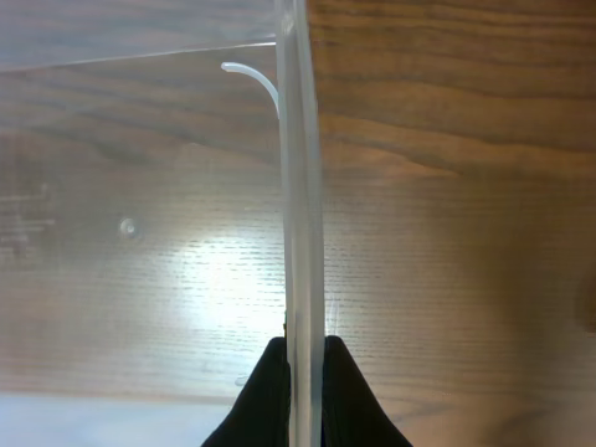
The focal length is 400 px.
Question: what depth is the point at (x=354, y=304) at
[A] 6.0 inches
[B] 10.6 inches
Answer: [B] 10.6 inches

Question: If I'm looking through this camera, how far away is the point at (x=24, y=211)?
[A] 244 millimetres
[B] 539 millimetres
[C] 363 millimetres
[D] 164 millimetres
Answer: [A] 244 millimetres

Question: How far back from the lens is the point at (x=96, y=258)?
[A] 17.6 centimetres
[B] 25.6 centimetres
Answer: [B] 25.6 centimetres

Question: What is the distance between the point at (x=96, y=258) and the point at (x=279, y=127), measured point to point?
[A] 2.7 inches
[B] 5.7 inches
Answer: [B] 5.7 inches

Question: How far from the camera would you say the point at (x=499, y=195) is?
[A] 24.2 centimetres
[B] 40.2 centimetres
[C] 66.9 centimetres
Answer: [A] 24.2 centimetres

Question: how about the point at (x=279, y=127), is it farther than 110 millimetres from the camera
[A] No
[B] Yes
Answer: [B] Yes

